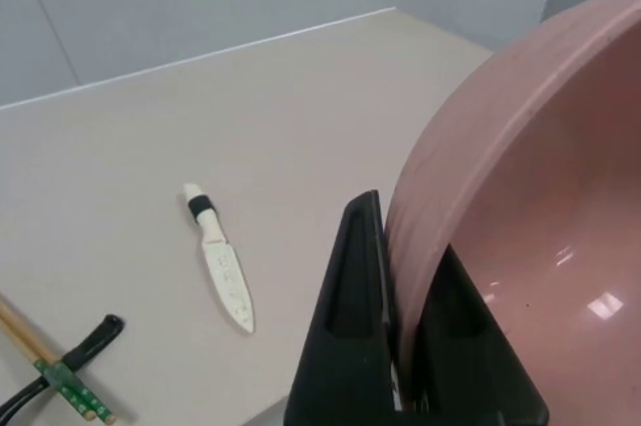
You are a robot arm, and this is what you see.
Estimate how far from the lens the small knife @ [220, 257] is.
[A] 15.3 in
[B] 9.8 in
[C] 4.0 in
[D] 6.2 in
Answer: A
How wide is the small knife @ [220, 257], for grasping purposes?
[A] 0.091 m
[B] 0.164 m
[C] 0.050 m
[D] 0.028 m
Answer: D
